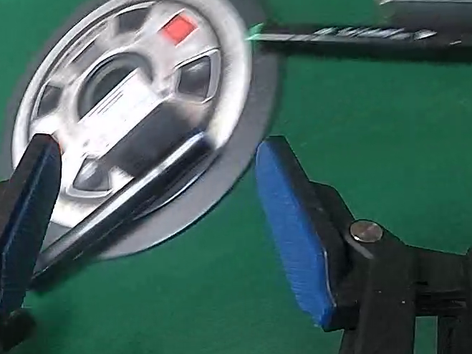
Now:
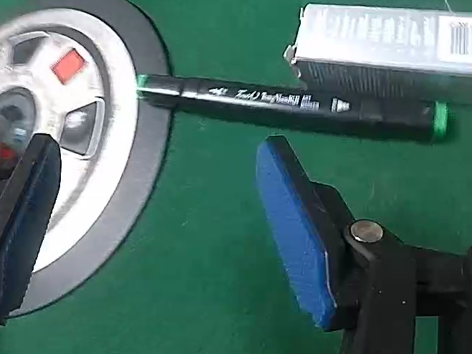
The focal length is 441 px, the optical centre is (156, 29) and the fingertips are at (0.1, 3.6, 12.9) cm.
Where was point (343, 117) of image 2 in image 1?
[425, 44]
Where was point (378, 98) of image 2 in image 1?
[452, 26]
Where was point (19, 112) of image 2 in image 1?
[134, 71]
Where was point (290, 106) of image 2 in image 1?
[382, 39]
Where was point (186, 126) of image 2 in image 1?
[297, 63]
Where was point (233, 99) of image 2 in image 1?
[335, 38]
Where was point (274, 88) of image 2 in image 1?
[369, 25]
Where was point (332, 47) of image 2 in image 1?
out of view
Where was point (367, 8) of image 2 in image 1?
out of view
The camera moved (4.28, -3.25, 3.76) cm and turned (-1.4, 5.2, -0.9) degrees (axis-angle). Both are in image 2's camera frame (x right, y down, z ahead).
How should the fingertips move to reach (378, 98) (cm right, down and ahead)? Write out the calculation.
Same point in image 1: (452, 26)
Lens distortion: too large to triangulate
Depth ≈ 16.7 cm
Right of the camera ≈ 9.3 cm
Down from the camera ≈ 2.9 cm
From the fingertips = (right, down, depth) − fingertips = (9.3, 2.9, 16.7) − (0.1, 3.6, 12.9) = (9.2, -0.7, 3.8) cm
Is that point where the fingertips would close? no
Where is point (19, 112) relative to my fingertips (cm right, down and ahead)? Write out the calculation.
Same point in image 1: (134, 71)
Lens distortion: too large to triangulate
Depth ≈ 27.4 cm
Right of the camera ≈ -8.9 cm
Down from the camera ≈ 5.4 cm
From the fingertips = (right, down, depth) − fingertips = (-8.9, 5.4, 27.4) − (0.1, 3.6, 12.9) = (-9.0, 1.8, 14.5) cm
Is that point where the fingertips would close? no
